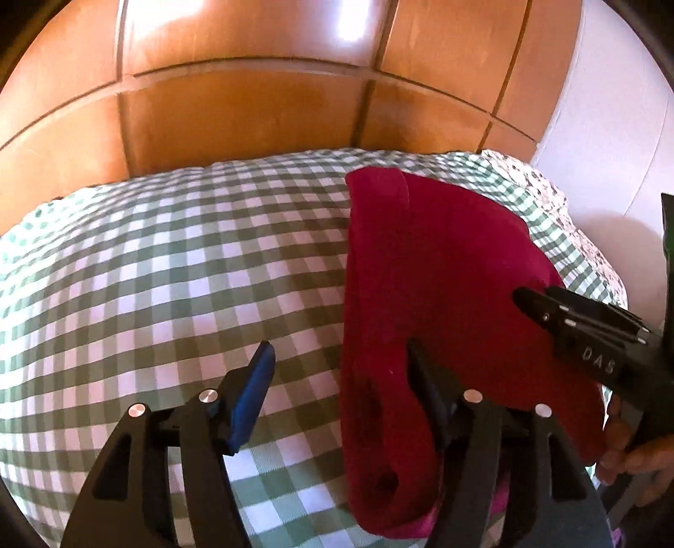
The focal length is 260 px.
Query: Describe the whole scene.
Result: A dark red piece of fabric lies on a green-and-white checked cloth, with shiny brown panels behind it. Black gripper jaws reach in from the bottom, and another black gripper device comes in from the right with a hand beside it.
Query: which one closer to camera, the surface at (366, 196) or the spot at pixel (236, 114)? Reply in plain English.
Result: Closer: the surface at (366, 196)
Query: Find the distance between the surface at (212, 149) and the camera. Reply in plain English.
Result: It's roughly 32.9 centimeters from the lens.
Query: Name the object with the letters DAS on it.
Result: A black gripper device
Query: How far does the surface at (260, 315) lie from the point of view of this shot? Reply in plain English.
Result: Approximately 15.2 centimeters.
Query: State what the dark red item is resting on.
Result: The dark red cloth is on a green-and-white checked cloth.
